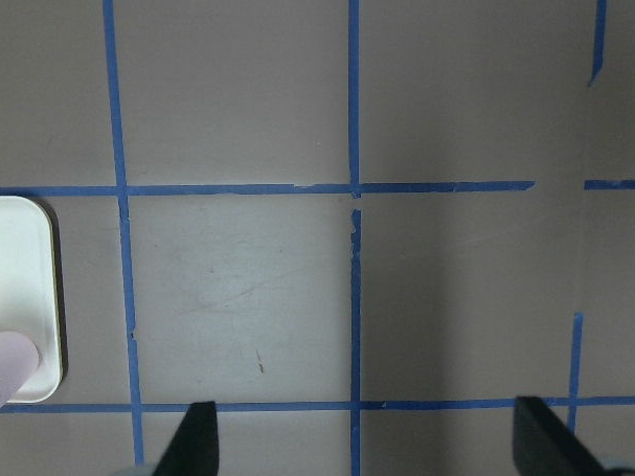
- Tell me if point <121, 418> is beyond 300 mm from the camera.
= Yes
- is point <412, 410> further away than 1100 mm from cam
= No
- What's the depth of point <37, 270> in this frame (millimeters)?
= 511
- distance camera point <115, 348>
(Unit: millimeters)
= 528
- Checking: how far is point <441, 21> from my camera right now (millimeters)?
= 474
- Work out how far point <209, 194> is from the camera's viewpoint. (Unit: millimeters)
= 502
- Range to point <196, 370> (millimeters)?
= 532
- How far are point <196, 370> and point <115, 348> from each other (millimeters)?
= 90
